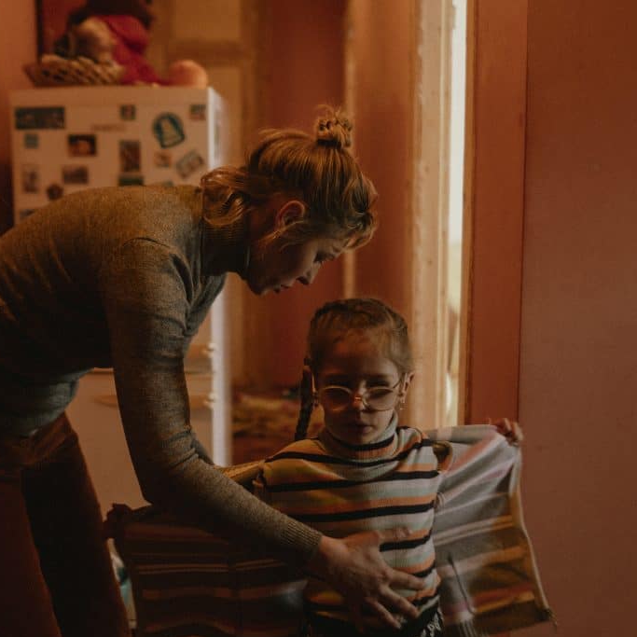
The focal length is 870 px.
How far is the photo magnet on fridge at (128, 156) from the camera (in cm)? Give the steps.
Edges: (129, 140), (129, 173)
Real size ≈ 10.0 cm
Size in the image = 173 - 140 = 33 px
Distance from the camera = focal length × real size / size in the image = 870 × 10.0 / 33 = 263.6 cm
